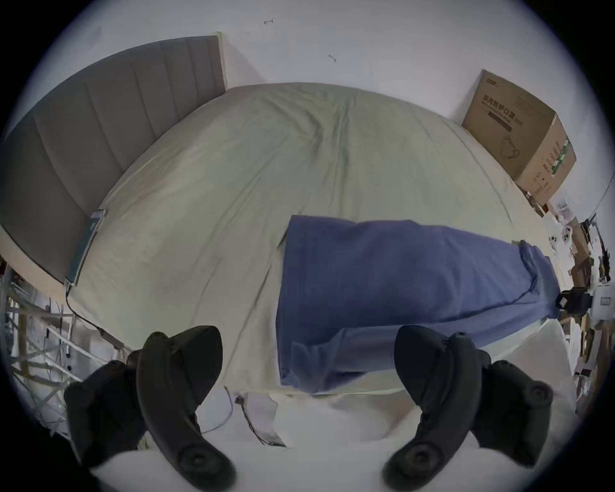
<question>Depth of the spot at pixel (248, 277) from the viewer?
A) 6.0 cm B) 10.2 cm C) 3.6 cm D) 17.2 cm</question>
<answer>D</answer>
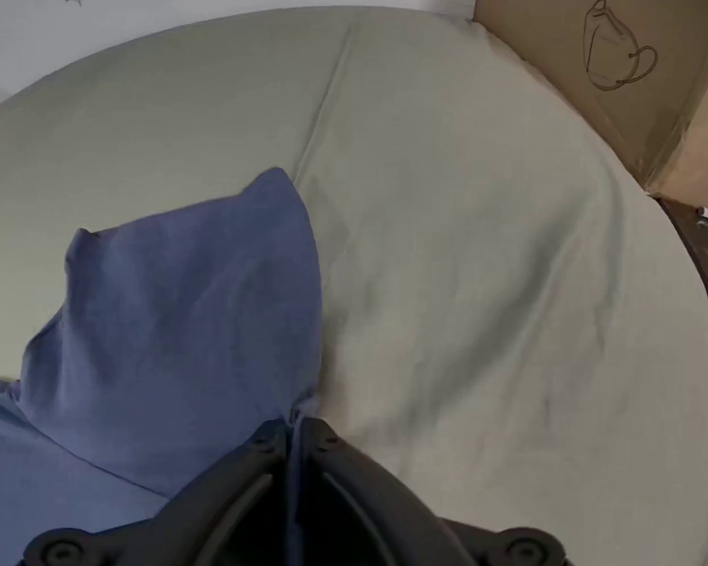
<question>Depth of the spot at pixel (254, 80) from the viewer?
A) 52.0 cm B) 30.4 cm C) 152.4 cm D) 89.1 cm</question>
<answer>B</answer>
